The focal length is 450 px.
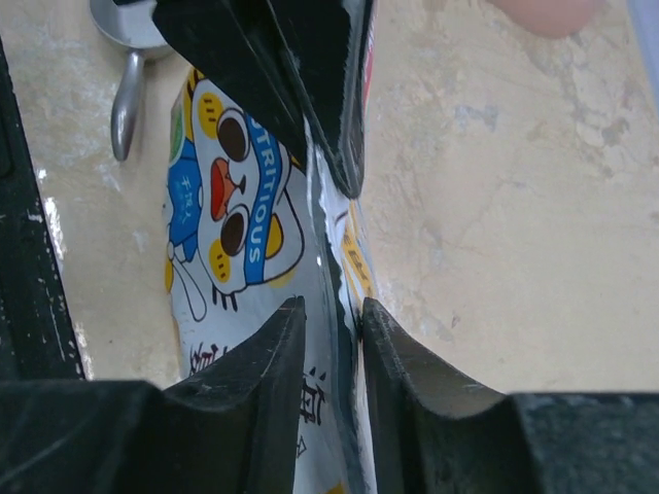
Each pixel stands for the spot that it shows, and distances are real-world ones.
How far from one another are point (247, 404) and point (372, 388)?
54 millimetres

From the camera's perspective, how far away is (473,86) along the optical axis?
0.50m

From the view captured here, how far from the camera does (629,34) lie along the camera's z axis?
0.56 m

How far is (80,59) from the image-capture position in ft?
1.31

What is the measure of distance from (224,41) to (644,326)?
593 mm

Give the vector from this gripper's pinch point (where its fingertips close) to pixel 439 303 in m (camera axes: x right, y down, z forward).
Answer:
(0.113, 0.030, 0.312)

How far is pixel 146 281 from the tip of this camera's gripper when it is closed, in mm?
295

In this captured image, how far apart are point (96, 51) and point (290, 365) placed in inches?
16.32

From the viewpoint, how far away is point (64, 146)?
390mm

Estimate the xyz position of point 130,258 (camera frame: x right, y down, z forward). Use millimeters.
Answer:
(-175, 10, 393)

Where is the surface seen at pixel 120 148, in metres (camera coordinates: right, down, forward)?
(-0.168, -0.079, 0.362)

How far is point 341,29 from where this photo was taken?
0.10m

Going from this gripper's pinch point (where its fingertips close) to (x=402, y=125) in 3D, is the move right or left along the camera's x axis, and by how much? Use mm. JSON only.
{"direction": "right", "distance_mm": 76}

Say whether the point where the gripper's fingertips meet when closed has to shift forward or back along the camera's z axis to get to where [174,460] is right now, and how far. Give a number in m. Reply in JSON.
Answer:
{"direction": "back", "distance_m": 0.106}

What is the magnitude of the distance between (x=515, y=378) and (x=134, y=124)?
0.45 m

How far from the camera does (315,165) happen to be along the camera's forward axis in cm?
14.1

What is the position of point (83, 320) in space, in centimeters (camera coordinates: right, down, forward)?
(-20.8, 6.2, 37.9)

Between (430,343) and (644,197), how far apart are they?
33.9cm

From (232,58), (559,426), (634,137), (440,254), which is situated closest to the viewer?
(559,426)

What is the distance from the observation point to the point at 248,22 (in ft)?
0.36

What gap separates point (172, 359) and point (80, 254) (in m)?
0.12

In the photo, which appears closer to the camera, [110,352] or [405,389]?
[405,389]

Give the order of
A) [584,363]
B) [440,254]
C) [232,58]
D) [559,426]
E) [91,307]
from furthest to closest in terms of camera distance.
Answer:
[584,363], [440,254], [91,307], [232,58], [559,426]

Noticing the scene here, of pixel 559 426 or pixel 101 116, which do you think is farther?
pixel 101 116

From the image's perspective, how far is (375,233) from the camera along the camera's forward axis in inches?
17.71

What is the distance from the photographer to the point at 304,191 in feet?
0.59

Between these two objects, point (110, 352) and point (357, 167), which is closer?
point (357, 167)
